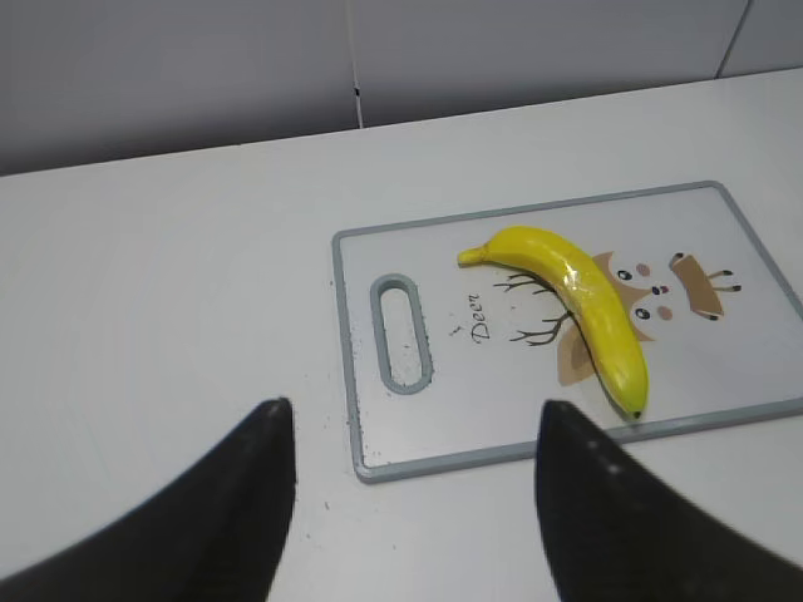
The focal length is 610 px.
<question>Give the straight-line distance between the cutting board seen at (456, 354) and the tool tip. Use inches. Leave out the unit.</question>
<answer>14.3</answer>
<question>Would a move to the left bring the gripper in line with the banana seen at (545, 253)? Return a boolean.</question>
<answer>False</answer>
<question>Question for the scene: gripper goes 20 inches ahead in its facing direction — is the banana seen at (545, 253) still beyond it? Return a boolean.</question>
<answer>False</answer>
